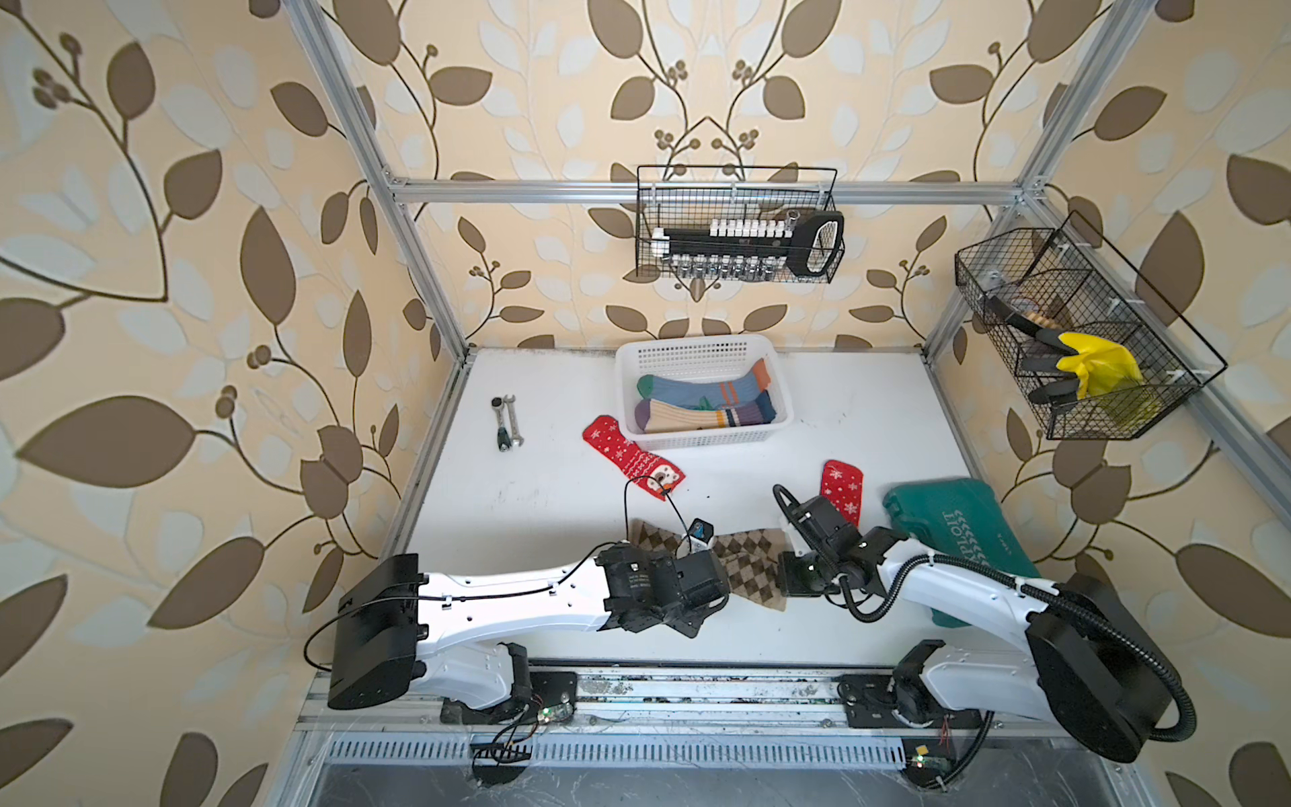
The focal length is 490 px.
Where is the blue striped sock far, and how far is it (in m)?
(756, 378), 1.101 m
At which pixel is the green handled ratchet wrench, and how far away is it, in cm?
(505, 442), 104.6 cm
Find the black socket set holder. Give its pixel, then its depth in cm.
(813, 241), 85.2 cm
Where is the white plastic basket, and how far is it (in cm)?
(672, 392), 112.5 cm
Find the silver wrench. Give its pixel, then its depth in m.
(509, 401), 1.131 m
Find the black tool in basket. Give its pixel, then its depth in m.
(1063, 388), 0.647 m
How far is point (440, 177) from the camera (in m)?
0.940
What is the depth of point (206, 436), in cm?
59.4
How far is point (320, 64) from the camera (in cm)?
76.8
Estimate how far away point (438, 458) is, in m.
1.040
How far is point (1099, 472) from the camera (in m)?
0.794
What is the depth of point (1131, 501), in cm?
73.9
